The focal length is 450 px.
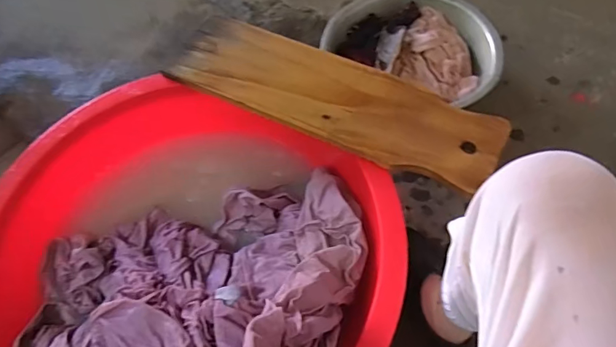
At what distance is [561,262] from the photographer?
356mm

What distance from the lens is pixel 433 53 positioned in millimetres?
929

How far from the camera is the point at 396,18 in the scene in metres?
0.986

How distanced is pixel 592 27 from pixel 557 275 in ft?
3.171

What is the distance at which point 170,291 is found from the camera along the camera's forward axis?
677mm

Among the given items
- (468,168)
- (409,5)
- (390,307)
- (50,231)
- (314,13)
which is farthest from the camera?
(314,13)

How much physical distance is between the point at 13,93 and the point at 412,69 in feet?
2.929

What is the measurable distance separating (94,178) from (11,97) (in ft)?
1.178

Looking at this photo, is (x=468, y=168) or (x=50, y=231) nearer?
(x=468, y=168)

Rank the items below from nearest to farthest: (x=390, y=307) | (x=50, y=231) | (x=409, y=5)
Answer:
(x=390, y=307) → (x=50, y=231) → (x=409, y=5)

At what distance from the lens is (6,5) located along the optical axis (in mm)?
1072

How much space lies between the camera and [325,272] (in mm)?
642

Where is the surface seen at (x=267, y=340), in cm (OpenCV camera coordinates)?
(-4.5, 18.4, 49.6)

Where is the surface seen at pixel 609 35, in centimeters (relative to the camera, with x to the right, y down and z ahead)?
(71.3, -32.6, 106.2)

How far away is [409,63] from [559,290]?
0.655 metres

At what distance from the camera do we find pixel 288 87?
0.784 meters

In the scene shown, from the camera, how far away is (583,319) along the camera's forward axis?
13.39 inches

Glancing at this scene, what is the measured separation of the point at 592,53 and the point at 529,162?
2.753 feet

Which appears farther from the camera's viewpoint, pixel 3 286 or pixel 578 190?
pixel 3 286

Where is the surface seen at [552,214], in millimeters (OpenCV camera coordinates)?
(200, 33, 367)

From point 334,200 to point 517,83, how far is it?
530mm

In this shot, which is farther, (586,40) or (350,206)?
(586,40)

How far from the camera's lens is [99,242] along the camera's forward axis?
0.818 m
